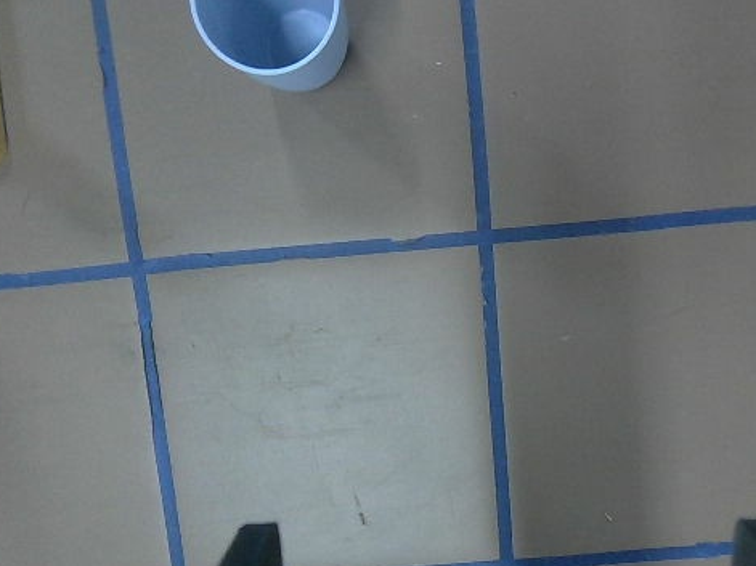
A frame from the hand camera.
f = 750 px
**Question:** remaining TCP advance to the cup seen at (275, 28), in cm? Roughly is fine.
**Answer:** Around 37 centimeters to go.

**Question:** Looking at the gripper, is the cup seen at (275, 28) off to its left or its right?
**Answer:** My answer: left.

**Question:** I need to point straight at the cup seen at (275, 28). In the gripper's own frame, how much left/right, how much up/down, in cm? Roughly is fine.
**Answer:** Go 13 centimeters to the left and 18 centimeters up.

